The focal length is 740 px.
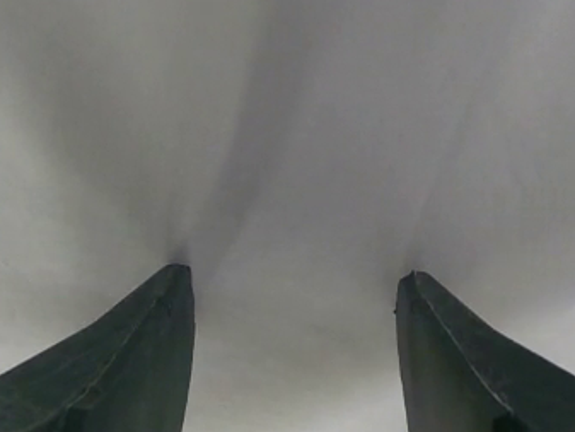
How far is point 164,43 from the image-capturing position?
0.374 feet

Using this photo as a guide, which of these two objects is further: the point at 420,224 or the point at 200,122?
the point at 420,224

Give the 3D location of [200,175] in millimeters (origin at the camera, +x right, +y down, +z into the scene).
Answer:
(-15, -7, 131)

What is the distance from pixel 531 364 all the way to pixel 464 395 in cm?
1.2

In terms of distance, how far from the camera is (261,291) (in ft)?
0.50

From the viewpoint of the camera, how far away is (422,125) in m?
0.13

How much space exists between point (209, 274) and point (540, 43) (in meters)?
0.07

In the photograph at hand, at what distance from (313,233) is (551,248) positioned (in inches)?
2.11

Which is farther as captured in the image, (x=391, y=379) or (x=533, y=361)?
(x=391, y=379)

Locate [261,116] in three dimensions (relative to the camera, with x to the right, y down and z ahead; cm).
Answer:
(-0.4, -1.7, 12.5)

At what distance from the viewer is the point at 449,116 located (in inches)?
5.15

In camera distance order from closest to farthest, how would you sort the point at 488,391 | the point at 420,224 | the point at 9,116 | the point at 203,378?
1. the point at 488,391
2. the point at 9,116
3. the point at 420,224
4. the point at 203,378

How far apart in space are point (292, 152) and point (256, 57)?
0.067ft

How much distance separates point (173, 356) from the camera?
4.96 inches

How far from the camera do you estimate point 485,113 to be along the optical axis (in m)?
0.13

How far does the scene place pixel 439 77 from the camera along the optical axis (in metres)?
0.12

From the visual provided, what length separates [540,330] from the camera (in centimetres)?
17.6

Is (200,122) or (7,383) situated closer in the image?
(7,383)

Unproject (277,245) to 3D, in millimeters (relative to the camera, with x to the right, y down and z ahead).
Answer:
(-2, 6, 145)

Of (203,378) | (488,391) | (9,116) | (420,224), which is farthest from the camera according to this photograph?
(203,378)

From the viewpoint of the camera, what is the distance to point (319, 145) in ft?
0.43

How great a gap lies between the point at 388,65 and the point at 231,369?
0.08 m

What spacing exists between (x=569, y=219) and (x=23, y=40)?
11.0 centimetres
